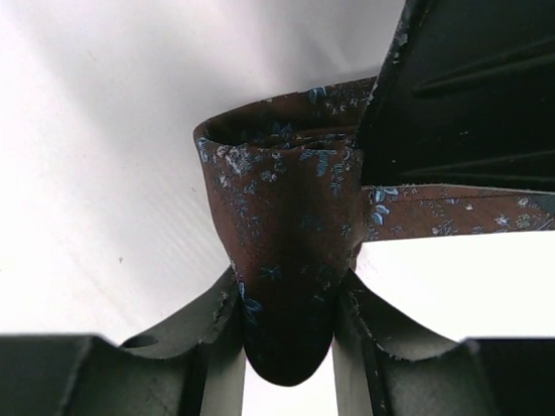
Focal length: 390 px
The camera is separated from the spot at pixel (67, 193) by nineteen centimetres.
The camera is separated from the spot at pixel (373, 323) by eight centimetres.
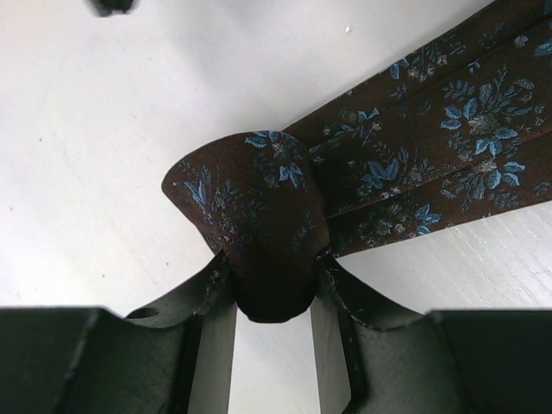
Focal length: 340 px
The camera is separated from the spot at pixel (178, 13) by seventeen centimetres.
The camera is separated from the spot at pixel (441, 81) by twelve centimetres.
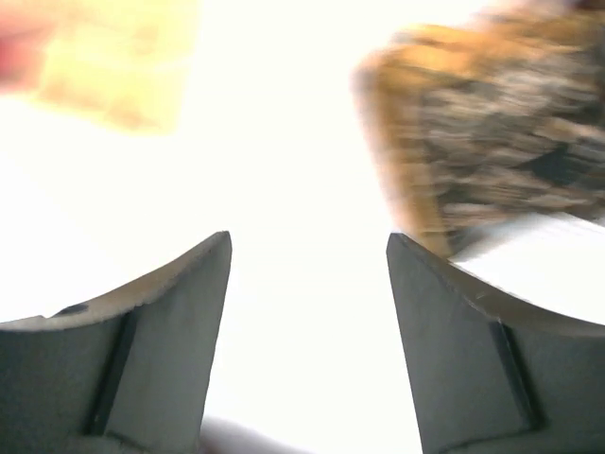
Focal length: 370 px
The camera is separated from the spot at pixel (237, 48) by forty-three centimetres.
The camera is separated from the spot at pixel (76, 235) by forty-two centimetres.
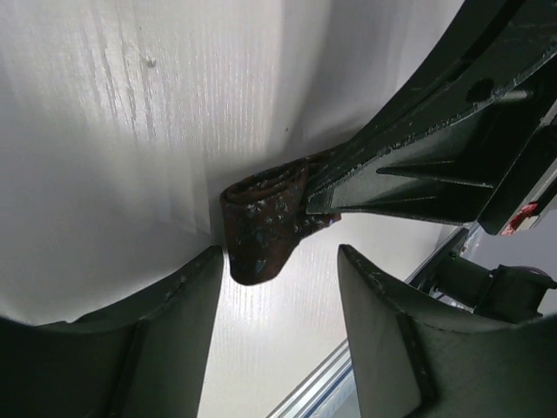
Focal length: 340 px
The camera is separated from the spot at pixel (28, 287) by ten centimetres.
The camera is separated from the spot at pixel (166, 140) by twelve centimetres.
